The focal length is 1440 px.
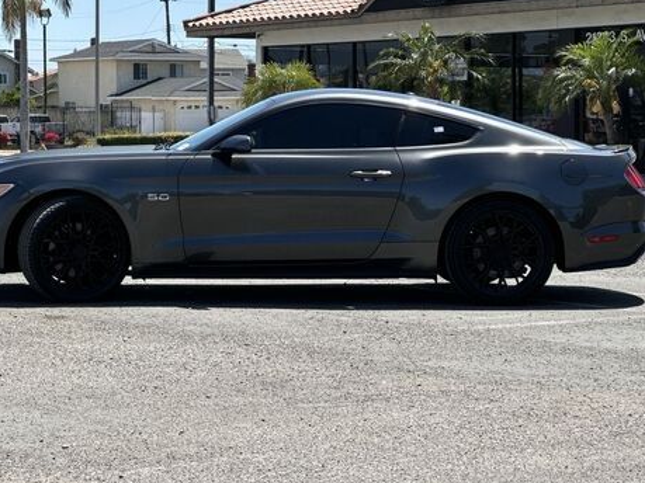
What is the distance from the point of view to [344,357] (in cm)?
774

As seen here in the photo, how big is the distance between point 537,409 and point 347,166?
3567mm

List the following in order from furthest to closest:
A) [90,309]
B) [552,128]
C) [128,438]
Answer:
[552,128] → [90,309] → [128,438]

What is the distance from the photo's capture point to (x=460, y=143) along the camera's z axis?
391 inches

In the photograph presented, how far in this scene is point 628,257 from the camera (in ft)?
32.8

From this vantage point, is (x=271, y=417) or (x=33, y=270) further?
(x=33, y=270)

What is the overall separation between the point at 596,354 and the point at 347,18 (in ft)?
91.5

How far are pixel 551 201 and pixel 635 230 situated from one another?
2.22 ft

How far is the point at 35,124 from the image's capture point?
7069cm

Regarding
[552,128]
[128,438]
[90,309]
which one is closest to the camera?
[128,438]

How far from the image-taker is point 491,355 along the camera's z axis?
7821 millimetres

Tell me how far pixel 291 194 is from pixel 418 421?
3667 millimetres

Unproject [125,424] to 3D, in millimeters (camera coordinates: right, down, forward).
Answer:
(-837, 780, 6128)

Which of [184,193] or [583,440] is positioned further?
[184,193]

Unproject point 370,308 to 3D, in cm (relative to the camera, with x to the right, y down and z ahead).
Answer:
(32, 45, 973)

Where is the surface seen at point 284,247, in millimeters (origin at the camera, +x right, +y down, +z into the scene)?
(-255, 42, 9687)

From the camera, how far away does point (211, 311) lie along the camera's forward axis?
942cm

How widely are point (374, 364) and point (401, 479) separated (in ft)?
7.19

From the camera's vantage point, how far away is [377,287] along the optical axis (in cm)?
1097

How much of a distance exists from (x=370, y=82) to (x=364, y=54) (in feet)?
3.61

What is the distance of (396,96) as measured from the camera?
10137mm

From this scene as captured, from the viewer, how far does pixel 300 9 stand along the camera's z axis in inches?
1462

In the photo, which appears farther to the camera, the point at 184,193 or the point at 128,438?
the point at 184,193
